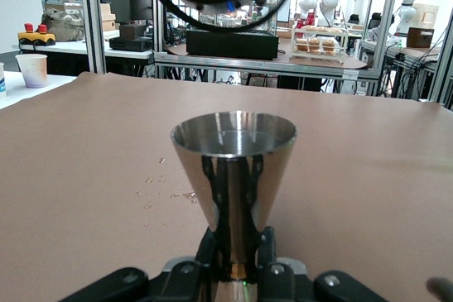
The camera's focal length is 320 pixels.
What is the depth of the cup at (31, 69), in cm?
90.4
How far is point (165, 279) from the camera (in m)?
0.118
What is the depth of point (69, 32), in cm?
182.9
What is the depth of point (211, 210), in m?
0.114
